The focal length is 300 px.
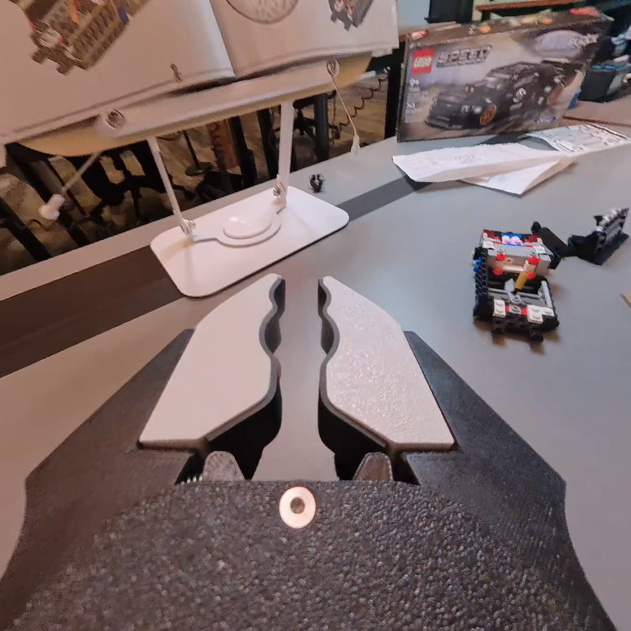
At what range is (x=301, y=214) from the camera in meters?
0.391

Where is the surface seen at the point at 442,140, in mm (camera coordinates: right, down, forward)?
(229, -322, 539)

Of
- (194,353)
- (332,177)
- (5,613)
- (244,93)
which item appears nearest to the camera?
(5,613)

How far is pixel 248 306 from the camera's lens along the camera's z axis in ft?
0.339

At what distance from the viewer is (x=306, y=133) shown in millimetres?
2597

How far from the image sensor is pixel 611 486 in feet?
0.557

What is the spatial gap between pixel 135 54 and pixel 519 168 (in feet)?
1.468

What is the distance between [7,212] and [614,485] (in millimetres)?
2068

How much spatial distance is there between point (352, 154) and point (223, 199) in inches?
9.93

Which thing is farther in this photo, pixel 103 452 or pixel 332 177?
pixel 332 177

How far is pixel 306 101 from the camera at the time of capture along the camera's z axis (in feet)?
7.361

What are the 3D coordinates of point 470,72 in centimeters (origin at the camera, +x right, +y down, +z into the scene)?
(24.0, -38.1, 45.8)

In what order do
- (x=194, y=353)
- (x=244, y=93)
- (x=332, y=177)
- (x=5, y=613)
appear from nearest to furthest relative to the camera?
(x=5, y=613)
(x=194, y=353)
(x=244, y=93)
(x=332, y=177)

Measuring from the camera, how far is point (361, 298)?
0.366ft

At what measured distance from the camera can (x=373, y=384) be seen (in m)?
0.078

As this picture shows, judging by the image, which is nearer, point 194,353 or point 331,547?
point 331,547

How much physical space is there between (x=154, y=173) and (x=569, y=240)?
91.35 inches

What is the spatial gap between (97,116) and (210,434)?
0.819ft

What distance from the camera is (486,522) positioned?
0.177 ft

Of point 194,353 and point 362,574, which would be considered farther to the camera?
point 194,353

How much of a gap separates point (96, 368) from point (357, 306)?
0.253 m

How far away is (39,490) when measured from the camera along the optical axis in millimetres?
181

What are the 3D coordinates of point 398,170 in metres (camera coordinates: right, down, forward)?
(0.131, -0.234, 0.470)
